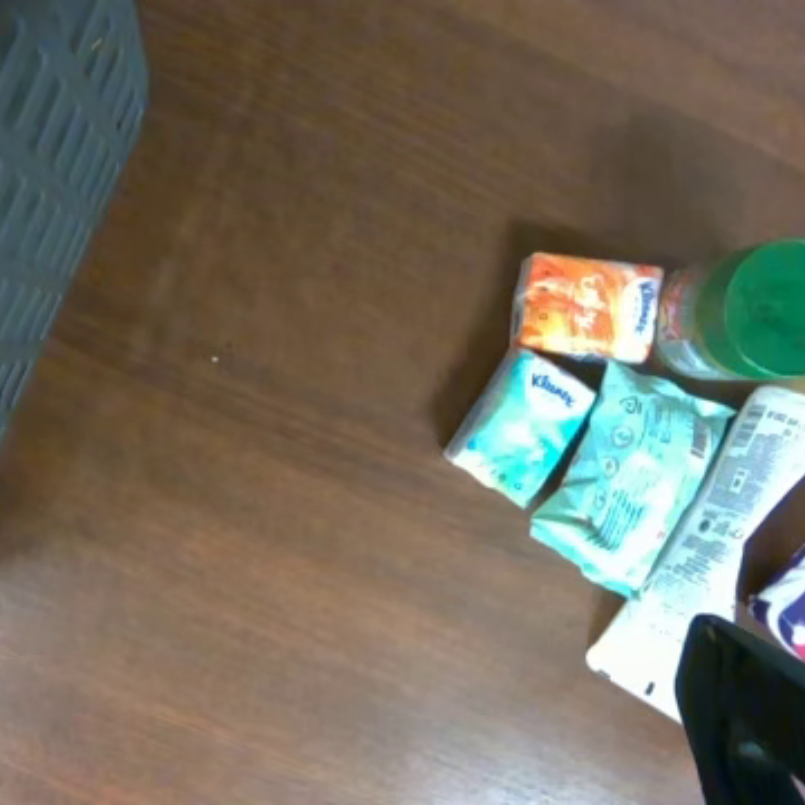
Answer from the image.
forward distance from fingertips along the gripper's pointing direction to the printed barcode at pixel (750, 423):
28 centimeters
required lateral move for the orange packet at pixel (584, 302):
right
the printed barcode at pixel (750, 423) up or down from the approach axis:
down
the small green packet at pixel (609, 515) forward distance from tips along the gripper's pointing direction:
25 centimeters
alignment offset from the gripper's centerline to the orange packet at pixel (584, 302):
right: 14 centimeters, down: 5 centimeters
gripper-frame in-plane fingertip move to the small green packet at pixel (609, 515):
right: 15 centimeters, down: 15 centimeters
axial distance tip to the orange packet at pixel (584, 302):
31 centimeters
